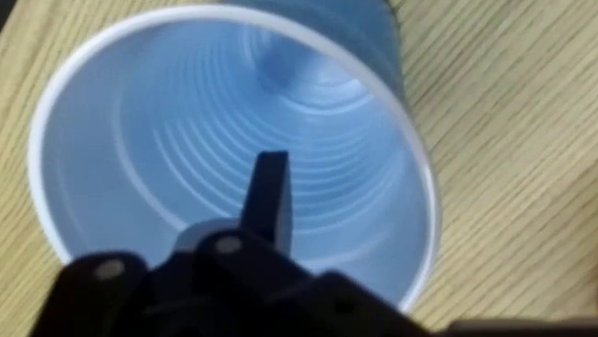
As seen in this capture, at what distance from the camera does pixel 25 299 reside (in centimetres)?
35.9

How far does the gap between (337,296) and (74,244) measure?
0.09 meters

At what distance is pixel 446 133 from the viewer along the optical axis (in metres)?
0.26

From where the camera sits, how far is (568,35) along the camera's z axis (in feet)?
0.77

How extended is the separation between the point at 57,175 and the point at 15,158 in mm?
177

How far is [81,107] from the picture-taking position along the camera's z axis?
0.526 ft

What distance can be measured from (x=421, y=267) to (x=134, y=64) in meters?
0.09

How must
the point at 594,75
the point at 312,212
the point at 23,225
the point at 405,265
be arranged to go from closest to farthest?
the point at 405,265, the point at 312,212, the point at 594,75, the point at 23,225

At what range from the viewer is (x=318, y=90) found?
0.25 metres

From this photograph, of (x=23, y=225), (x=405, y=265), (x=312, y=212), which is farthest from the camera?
(x=23, y=225)

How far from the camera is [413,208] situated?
15.9 cm

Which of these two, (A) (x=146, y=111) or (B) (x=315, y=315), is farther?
(A) (x=146, y=111)

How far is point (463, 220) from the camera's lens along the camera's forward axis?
0.28 meters

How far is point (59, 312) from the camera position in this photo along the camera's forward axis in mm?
103

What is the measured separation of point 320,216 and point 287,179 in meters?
0.06

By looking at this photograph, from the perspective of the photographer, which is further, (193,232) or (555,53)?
(555,53)

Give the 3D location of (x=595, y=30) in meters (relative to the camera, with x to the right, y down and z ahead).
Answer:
(0.105, -0.048, 0.230)

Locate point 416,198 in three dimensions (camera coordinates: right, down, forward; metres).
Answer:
(0.027, 0.007, 0.154)

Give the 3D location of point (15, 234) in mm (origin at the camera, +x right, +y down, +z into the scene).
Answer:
(-137, 31, 342)

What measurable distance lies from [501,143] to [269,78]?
93mm

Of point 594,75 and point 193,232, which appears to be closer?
point 193,232

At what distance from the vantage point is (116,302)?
10.5 centimetres

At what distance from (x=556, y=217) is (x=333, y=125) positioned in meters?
0.10
